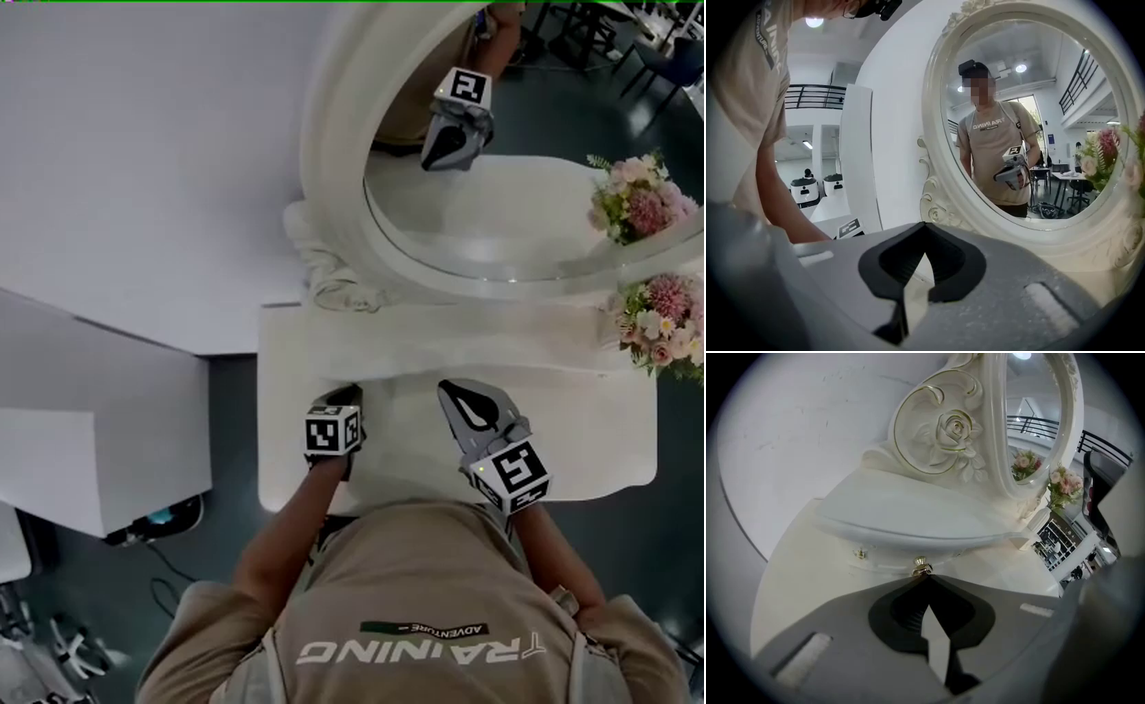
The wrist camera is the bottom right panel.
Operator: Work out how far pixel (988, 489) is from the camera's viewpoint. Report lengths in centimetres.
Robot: 23 centimetres.
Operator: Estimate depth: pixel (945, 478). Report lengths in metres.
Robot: 0.18 metres.
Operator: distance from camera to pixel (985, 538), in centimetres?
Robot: 11 centimetres.
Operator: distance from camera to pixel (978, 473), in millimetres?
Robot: 191 millimetres.
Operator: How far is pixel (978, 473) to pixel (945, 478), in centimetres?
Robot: 8 centimetres.
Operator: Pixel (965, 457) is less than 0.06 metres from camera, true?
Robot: No.
